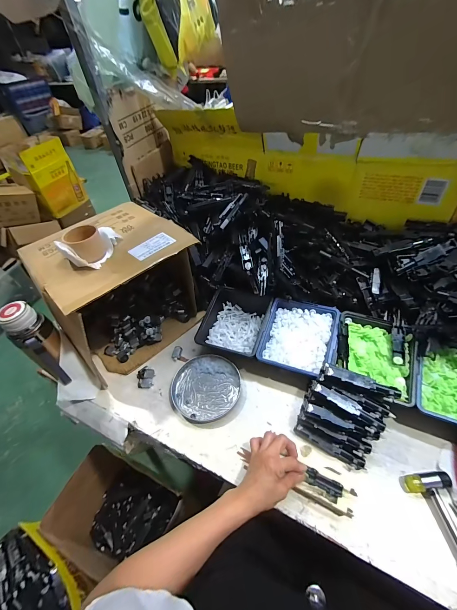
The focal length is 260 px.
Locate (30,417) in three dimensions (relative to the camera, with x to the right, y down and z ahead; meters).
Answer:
(-0.927, 0.526, 1.221)

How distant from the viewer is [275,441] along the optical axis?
43.0 cm

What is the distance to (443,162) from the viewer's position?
1.718 feet

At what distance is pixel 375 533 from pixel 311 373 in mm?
246

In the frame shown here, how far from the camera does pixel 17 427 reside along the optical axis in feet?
3.88

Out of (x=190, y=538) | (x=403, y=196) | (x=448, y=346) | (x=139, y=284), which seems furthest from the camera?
(x=139, y=284)

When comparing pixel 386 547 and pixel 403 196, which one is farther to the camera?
pixel 403 196

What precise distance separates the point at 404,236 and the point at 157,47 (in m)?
0.73

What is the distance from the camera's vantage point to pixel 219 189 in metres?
0.69

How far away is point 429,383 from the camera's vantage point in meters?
0.49

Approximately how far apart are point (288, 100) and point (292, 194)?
0.685ft

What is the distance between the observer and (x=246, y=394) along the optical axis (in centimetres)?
54.7

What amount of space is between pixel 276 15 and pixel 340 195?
35.8 centimetres

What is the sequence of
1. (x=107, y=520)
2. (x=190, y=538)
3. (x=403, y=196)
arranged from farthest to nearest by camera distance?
(x=107, y=520)
(x=403, y=196)
(x=190, y=538)

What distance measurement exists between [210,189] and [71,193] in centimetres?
166.3

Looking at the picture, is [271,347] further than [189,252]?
No

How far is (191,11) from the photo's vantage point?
0.63m

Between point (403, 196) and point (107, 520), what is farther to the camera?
point (107, 520)

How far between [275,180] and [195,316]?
0.42m

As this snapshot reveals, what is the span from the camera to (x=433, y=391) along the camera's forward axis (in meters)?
0.48

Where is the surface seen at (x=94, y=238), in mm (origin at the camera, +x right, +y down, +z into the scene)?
(-262, -130, 509)

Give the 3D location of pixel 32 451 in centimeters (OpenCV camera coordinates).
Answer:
(-87.5, 65.5, 116.4)

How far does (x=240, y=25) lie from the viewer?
466 mm
